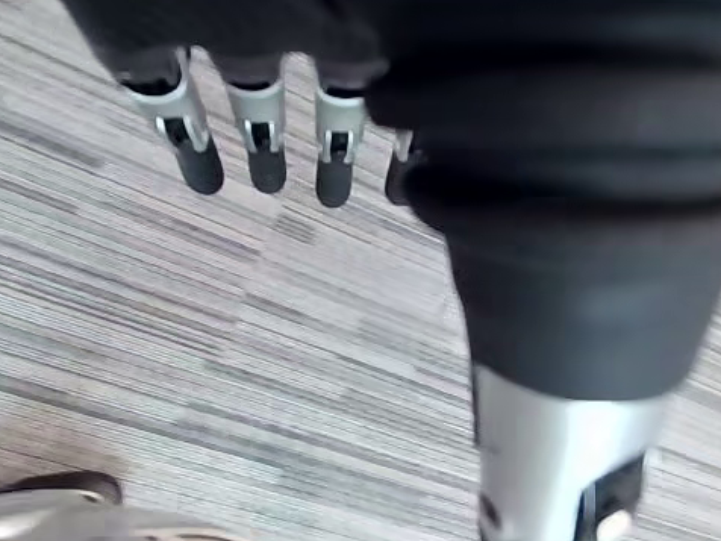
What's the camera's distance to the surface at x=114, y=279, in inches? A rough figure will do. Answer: 21 inches
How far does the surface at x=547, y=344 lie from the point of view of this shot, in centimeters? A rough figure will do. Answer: 6 centimeters
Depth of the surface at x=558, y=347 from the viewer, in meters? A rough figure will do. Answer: 0.06 meters
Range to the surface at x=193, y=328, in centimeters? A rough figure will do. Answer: 56 centimeters
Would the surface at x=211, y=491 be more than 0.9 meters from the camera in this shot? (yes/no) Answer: No
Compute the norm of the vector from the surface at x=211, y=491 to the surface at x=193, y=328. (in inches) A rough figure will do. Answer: 8 inches
